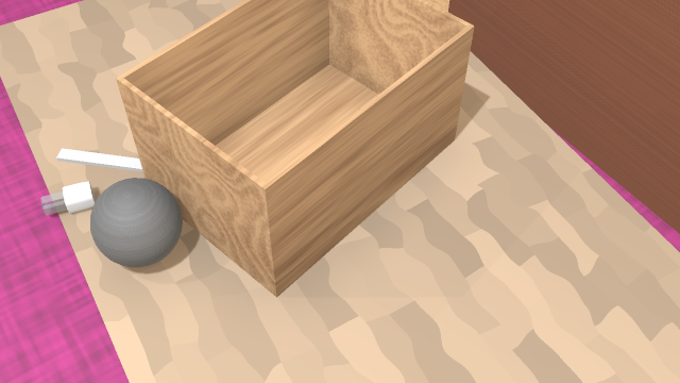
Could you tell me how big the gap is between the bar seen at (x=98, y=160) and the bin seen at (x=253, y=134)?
9mm
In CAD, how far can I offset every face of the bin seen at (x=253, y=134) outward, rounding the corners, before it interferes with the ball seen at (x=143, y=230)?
4mm
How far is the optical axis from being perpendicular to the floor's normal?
50°
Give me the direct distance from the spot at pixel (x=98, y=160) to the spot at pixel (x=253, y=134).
113mm
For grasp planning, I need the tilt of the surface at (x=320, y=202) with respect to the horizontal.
90°
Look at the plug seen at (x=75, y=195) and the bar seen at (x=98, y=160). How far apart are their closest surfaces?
24mm
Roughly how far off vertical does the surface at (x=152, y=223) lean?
40°
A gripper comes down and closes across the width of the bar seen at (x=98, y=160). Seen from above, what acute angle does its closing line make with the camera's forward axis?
10°
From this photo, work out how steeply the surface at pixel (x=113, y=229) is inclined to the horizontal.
49°
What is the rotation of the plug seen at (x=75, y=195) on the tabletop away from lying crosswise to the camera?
20°
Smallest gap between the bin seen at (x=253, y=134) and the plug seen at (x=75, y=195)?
37mm
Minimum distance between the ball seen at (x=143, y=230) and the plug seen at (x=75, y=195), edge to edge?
26mm
